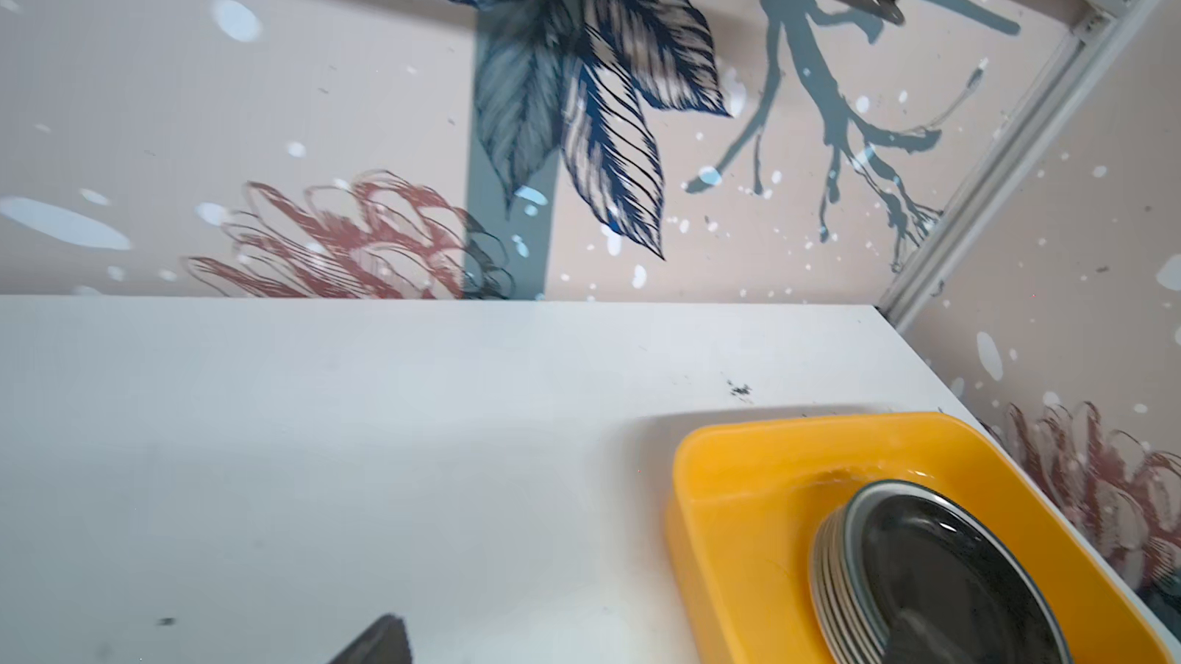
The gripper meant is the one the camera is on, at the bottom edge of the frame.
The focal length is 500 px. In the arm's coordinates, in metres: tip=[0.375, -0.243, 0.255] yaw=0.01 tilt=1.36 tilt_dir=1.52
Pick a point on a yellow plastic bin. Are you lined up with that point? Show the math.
Yellow plastic bin: pixel (762, 479)
Spot straight below the gripper: below the image
Gap right in the image ≈ 0.176 m
Gap up in the image ≈ 0.229 m
Image right, in the arm's axes = (cos(yaw), sin(yaw)) = (cos(0.01), sin(0.01)) = (1.000, 0.010)
Image up, in the arm's axes = (-sin(yaw), cos(yaw)) = (-0.010, 1.000)
Move = gap right * image right + gap up * image up = 0.176 * (1.000, 0.010) + 0.229 * (-0.010, 1.000) = (0.174, 0.231) m
Target = tip + move = (0.375, -0.243) + (0.174, 0.231) = (0.549, -0.012) m
Length of the move = sqrt(0.174^2 + 0.231^2) = 0.289 m
Lined up (within 0.02 m)? 0.289 >= 0.02, so no
